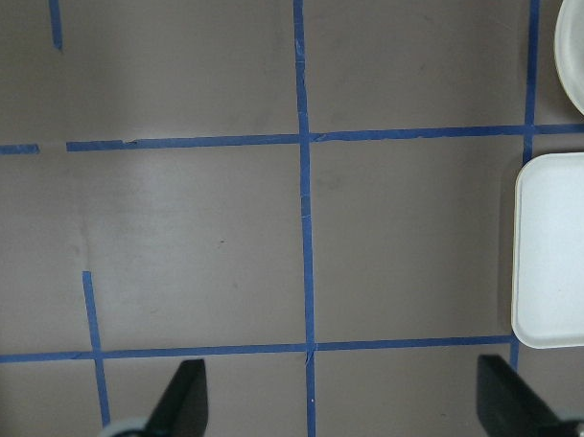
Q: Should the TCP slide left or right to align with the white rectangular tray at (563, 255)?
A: right
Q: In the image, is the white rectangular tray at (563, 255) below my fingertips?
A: no
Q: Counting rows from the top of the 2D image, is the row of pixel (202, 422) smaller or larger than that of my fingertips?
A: larger
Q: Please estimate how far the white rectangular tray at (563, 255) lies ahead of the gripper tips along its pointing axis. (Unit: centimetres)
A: approx. 33.6 cm
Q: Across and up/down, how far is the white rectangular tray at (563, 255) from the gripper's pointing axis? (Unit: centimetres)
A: right by 27.4 cm / down by 3.3 cm
